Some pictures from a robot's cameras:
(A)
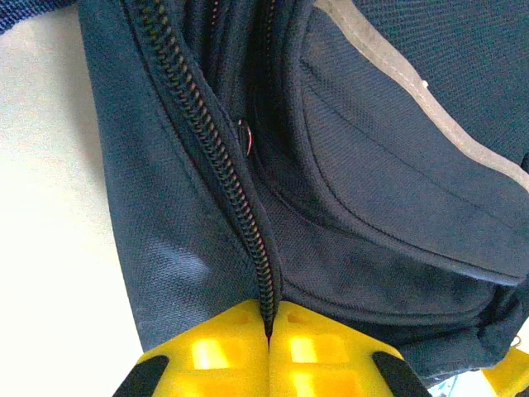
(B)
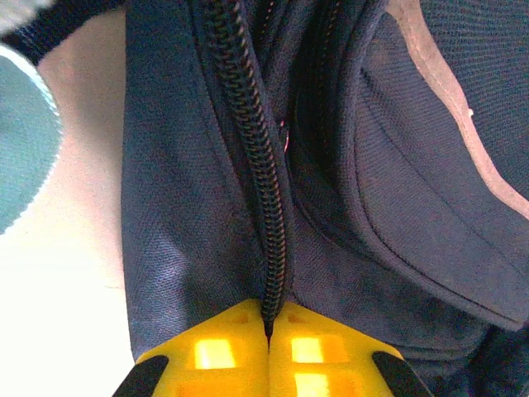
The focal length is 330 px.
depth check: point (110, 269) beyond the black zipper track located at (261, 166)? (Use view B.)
yes
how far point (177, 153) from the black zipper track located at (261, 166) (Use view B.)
2.4 cm
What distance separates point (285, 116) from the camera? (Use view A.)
9.9 cm
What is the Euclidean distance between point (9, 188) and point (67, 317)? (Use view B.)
4.9 cm
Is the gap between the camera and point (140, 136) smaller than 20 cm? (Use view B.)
yes
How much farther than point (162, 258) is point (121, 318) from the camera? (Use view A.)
3.8 cm
